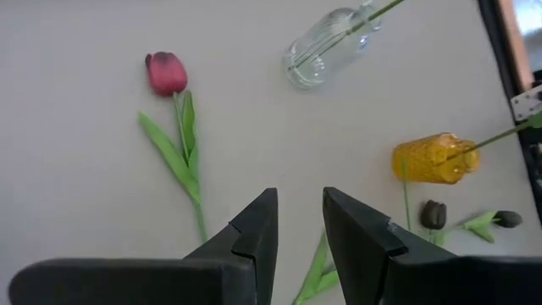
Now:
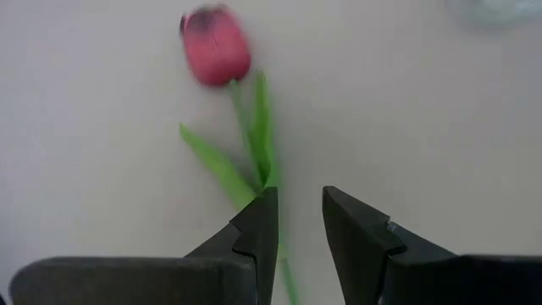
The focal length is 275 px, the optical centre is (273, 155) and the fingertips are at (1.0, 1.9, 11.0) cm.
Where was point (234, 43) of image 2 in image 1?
[180, 73]
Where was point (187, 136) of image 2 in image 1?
[143, 121]
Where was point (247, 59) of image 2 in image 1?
[185, 83]
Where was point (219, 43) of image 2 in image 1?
[172, 71]
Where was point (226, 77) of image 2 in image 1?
[172, 90]
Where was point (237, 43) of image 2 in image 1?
[181, 73]
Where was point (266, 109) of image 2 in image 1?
[194, 112]
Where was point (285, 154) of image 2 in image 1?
[202, 142]
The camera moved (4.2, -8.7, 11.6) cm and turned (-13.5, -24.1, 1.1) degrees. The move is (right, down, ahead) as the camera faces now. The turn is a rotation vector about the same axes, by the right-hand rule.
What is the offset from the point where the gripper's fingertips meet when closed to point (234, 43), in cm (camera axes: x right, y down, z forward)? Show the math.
In image 1: (180, 73)
Lens distortion: small
Without the rotation = (180, 73) rotated by (13.5, 24.1, -1.1) degrees = (294, 3)
Shift in x = 294 − 234 = 60 px
Pixels from centre = 294 − 273 = 21 px
Depth = (focal length × move right − pixels from centre × move ahead) / shift = (275 × 4.2 − 21 × 11.6) / 60 = (1155 − 243.6) / 60 = 911.4 / 60 = 15.2 cm
Right of the camera = (x − centre x) × depth / focal length = (234 − 273) × 15.2 / 275 = -2.2 cm
Down from the camera = (y − centre y) × depth / focal length = (43 − 155) × 15.2 / 275 = -6.2 cm
Offset = (right, down, depth) − fingertips = (-2.2, -6.2, 15.2) − (1.0, 1.9, 11.0) = (-3.2, -8.1, 4.2) cm
Is that point where the fingertips would close? no
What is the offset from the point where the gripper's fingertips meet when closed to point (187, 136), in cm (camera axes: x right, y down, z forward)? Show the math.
In image 1: (143, 121)
Lens distortion: small
Without the rotation = (143, 121) rotated by (13.5, 24.1, -1.1) degrees = (263, 59)
Shift in y = 59 − 136 = -77 px
Pixels from centre = 59 − 155 = -96 px
Depth = (focal length × move down − pixels from centre × move ahead) / shift = (275 × (-8.7) − (-96) × 11.6) / (-77) = (-2392.5 − (-1113.6)) / (-77) = -1278.9 / (-77) = 16.6 cm
Right of the camera = (x − centre x) × depth / focal length = (187 − 273) × 16.6 / 275 = -5.2 cm
Down from the camera = (y − centre y) × depth / focal length = (136 − 155) × 16.6 / 275 = -1.1 cm
Offset = (right, down, depth) − fingertips = (-5.2, -1.1, 16.6) − (1.0, 1.9, 11.0) = (-6.2, -3.0, 5.6) cm
Is that point where the fingertips would close? no
